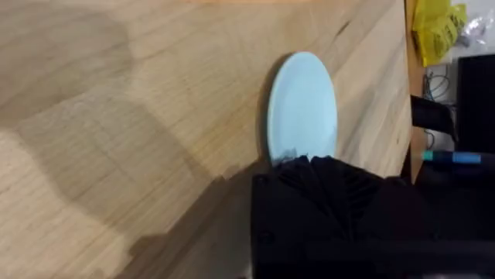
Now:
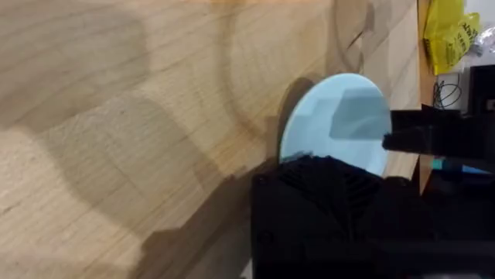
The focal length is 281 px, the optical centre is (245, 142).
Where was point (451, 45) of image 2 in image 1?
[439, 36]
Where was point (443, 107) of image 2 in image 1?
[433, 98]
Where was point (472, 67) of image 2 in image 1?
[459, 58]
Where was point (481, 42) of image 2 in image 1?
[468, 33]
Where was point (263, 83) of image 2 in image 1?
[251, 71]
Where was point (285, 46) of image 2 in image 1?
[272, 34]
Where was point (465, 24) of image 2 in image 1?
[452, 15]
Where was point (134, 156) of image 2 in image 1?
[122, 142]
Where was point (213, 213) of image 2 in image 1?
[205, 200]
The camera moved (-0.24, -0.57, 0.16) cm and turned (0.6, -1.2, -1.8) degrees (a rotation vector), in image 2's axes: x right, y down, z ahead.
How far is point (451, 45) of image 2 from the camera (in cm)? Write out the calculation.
Same point in image 1: (439, 36)
Lens distortion: small
Without the rotation = (439, 36) rotated by (-0.6, 1.2, 1.8) degrees = (450, 44)
Shift in x = 450 − 451 = -1 px, too small to triangulate
Estimated depth ≈ 147.2 cm
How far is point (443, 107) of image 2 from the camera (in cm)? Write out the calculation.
Same point in image 1: (433, 98)
Lens distortion: small
Without the rotation = (433, 98) rotated by (-0.6, 1.2, 1.8) degrees = (443, 106)
Shift in y = 106 − 107 = -1 px, too small to triangulate
Estimated depth ≈ 193.8 cm
